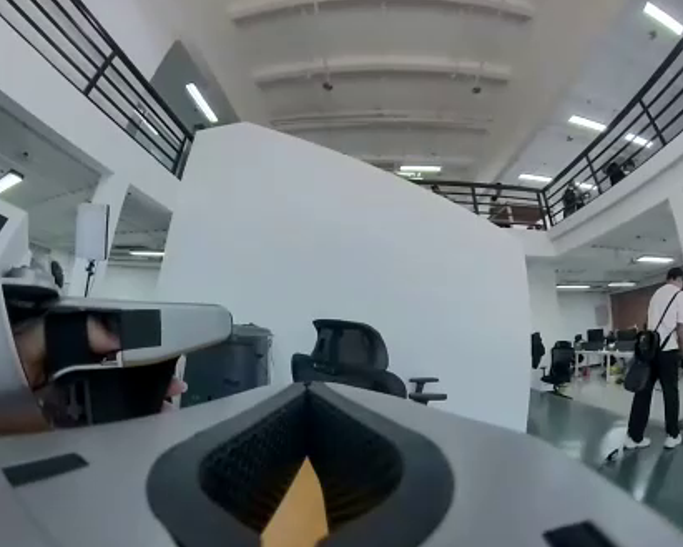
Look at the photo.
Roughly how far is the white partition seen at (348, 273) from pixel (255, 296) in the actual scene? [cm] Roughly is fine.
95
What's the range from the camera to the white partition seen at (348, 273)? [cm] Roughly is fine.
242
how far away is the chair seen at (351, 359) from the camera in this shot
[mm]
879
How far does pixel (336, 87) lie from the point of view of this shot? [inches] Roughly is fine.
192
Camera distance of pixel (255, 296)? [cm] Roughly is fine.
240
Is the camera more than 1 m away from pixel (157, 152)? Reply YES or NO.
YES
